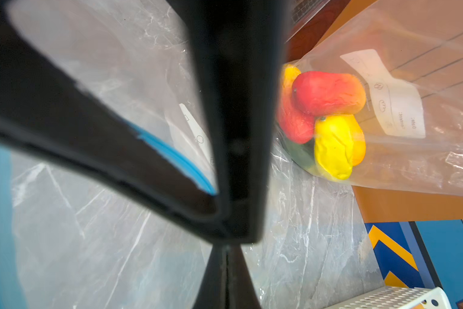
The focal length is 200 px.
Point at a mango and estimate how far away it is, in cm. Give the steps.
Position in the image: (326, 94)
Edges: (293, 93), (365, 93)
Apparent size = 365 - 293 = 72 px
Physical size: about 9.4 cm
Depth = focal length * physical size / apparent size = 200 * 9.4 / 72 = 26.1 cm
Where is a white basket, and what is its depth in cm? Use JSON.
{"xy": [389, 300], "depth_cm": 28.7}
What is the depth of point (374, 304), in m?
0.27
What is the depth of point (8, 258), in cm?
14.9
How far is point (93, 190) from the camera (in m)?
0.19
